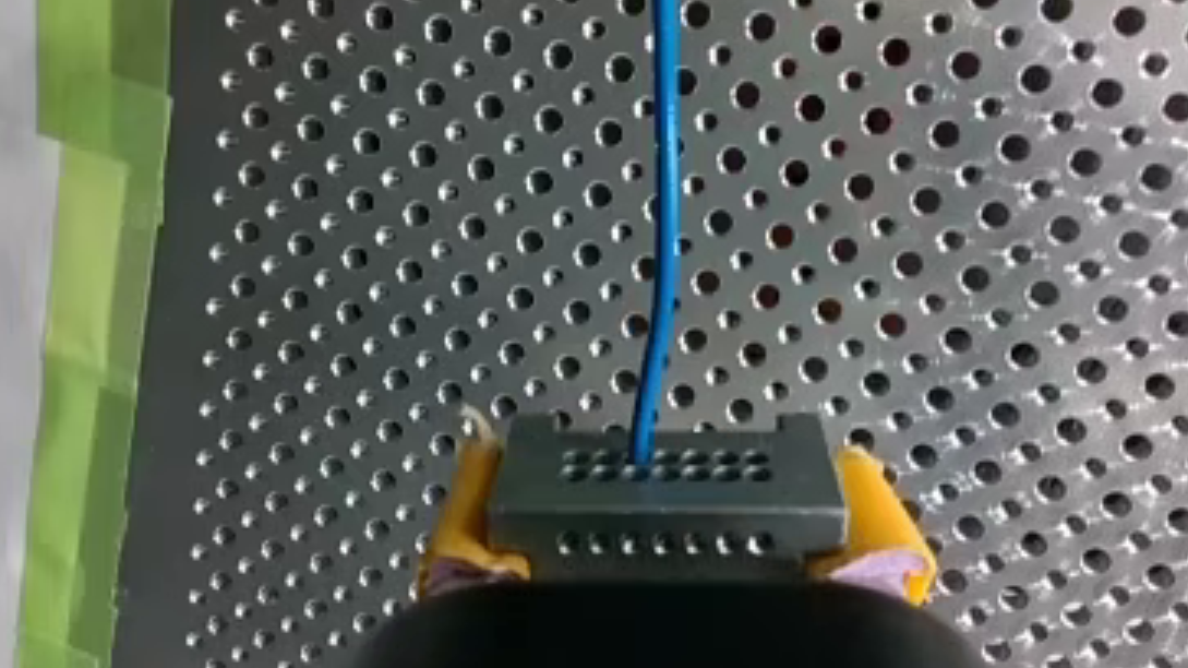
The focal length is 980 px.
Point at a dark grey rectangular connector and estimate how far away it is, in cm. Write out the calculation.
Pixel: (721, 512)
Endpoints: (492, 497), (842, 497)
Size in the image = 842 − 492 = 350 px
Actual size ≈ 4.0 cm
Distance from the camera = focal length × actual size / size in the image = 980 × 4.0 / 350 = 11.2 cm
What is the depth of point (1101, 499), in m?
0.312
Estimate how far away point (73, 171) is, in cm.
35.2
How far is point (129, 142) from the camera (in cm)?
34.5
